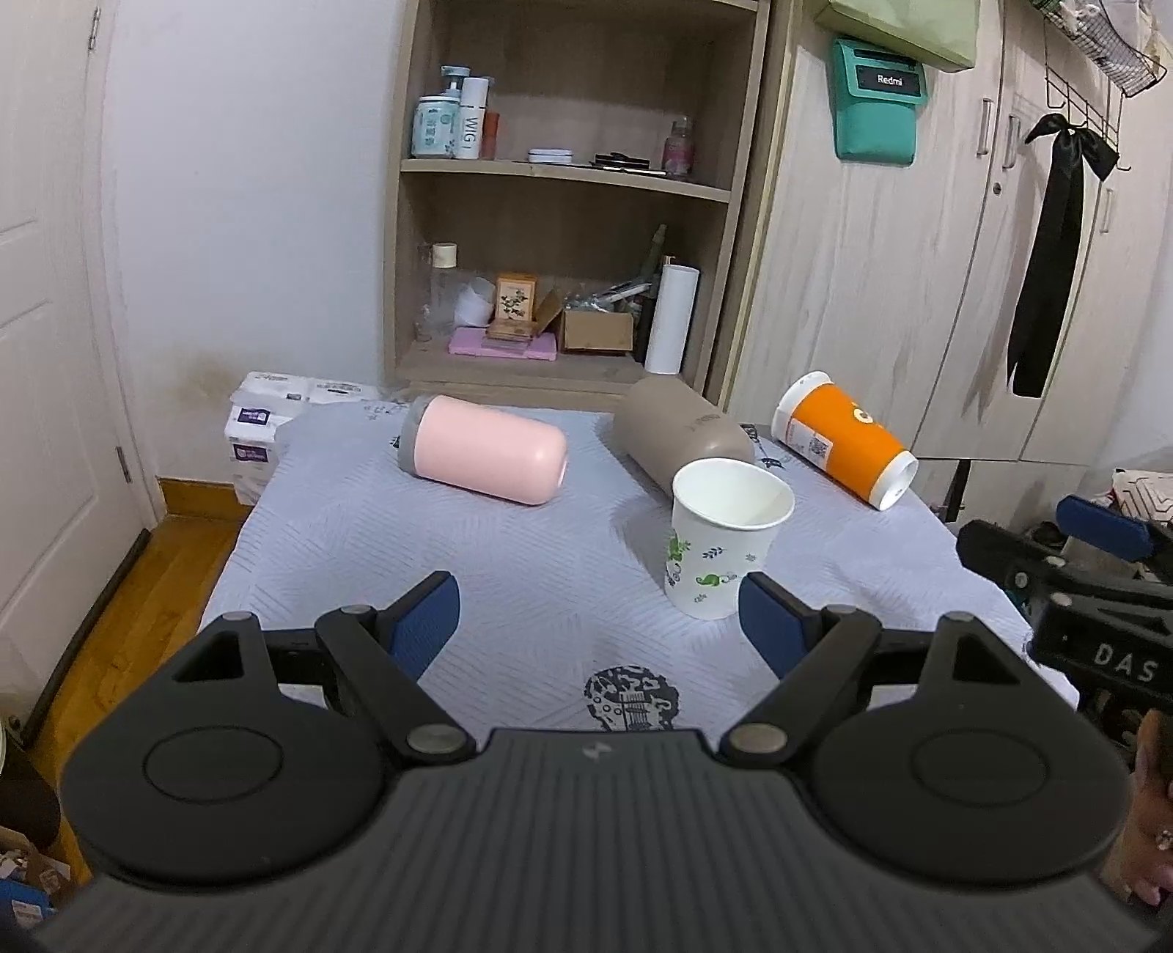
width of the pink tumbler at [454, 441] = 0.059 m.
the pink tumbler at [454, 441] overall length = 0.118 m.
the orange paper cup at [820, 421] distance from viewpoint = 0.480 m.
